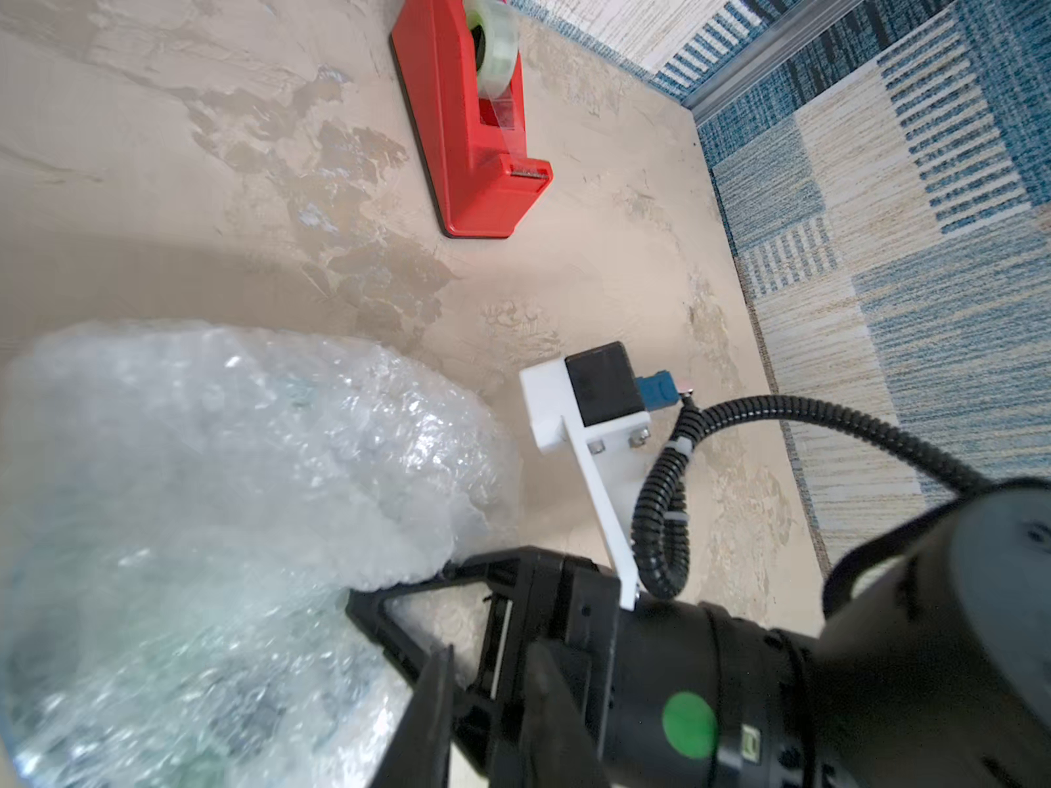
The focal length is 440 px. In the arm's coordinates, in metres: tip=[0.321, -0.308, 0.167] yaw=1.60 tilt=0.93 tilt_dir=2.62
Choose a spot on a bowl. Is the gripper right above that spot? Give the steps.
Bowl: at (90, 688)
Going straight down, the gripper lands at: (317, 571)
Offset right in the picture: about -0.074 m
Offset up in the picture: about -0.022 m
Picture right, in the arm's axes = (cos(yaw), sin(yaw)) = (cos(1.60), sin(1.60)) = (-0.029, 1.000)
Picture up, in the arm's axes = (-sin(yaw), cos(yaw)) = (-1.000, -0.029)
Move = offset right * picture right + offset up * picture up = -0.074 * (-0.029, 1.000) + (-0.022) * (-1.000, -0.029) = (0.024, -0.073) m
Target = tip + move = (0.321, -0.308) + (0.024, -0.073) = (0.345, -0.381) m
Distance to move = sqrt(0.024^2 + (-0.073)^2) = 0.077 m
Lined up (within 0.02 m)? 0.077 >= 0.02, so no
